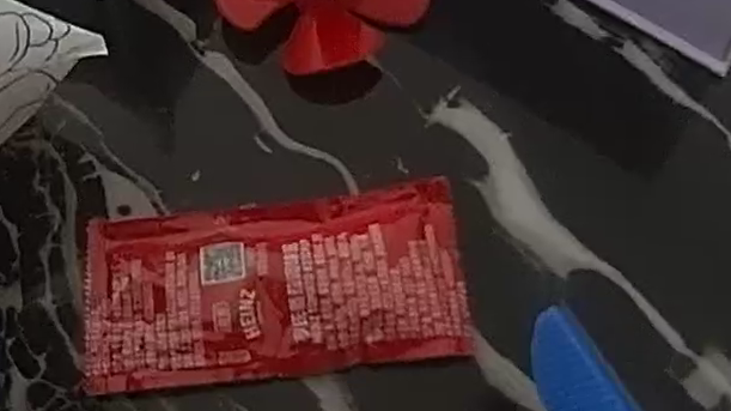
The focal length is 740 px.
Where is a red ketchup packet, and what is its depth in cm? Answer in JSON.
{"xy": [340, 279], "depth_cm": 14.2}
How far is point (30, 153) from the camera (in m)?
0.18
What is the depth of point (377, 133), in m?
0.17
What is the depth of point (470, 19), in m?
0.19
